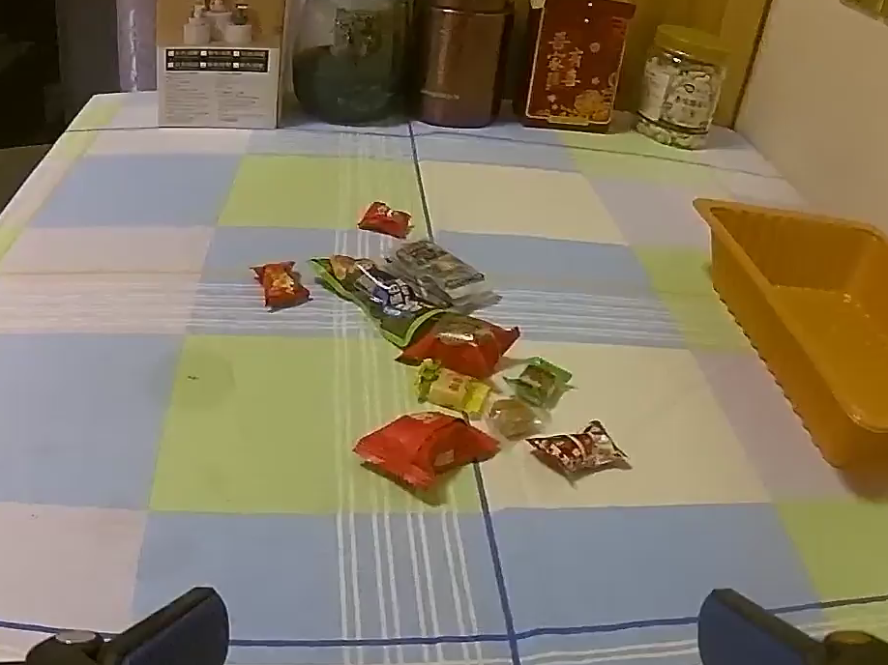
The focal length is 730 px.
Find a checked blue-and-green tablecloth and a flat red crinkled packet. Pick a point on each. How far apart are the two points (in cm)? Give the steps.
Checked blue-and-green tablecloth: at (29, 426), depth ≈ 36.8 cm
Flat red crinkled packet: at (425, 447), depth ≈ 37.1 cm
Offset in the image plane ≈ 23.3 cm
Depth offset = 37.1 − 36.8 = 0.3 cm
Total distance = √(offset in the image plane² + depth offset²) = √(23.3² + 0.3²) = 23.3 cm
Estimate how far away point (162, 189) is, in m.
0.58
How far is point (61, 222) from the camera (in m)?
0.53
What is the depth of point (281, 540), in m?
0.34
